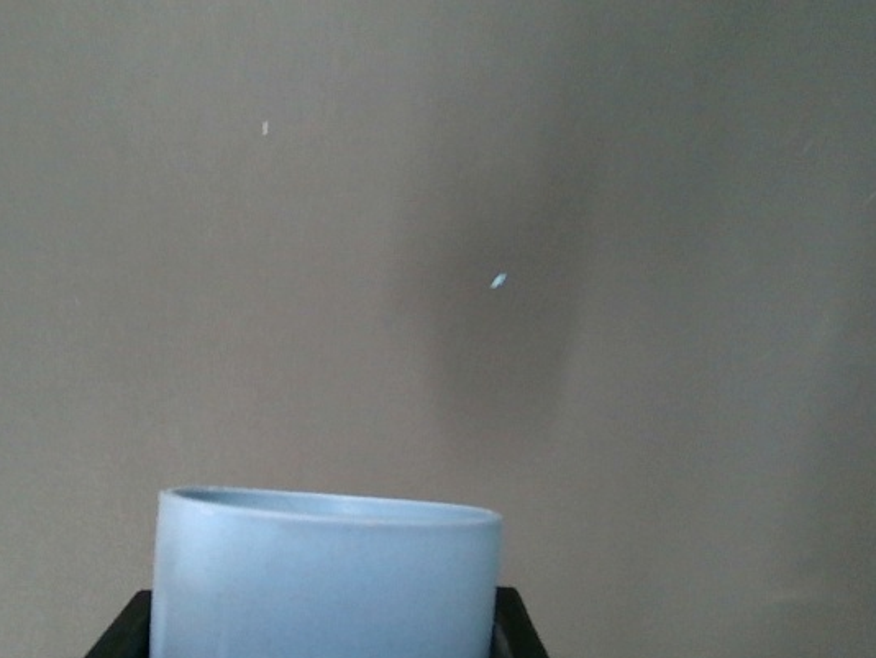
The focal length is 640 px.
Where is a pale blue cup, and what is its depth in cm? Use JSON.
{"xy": [323, 622], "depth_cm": 10.5}
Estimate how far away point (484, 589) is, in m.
0.125
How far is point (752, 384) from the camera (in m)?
0.369
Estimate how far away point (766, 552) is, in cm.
38.0
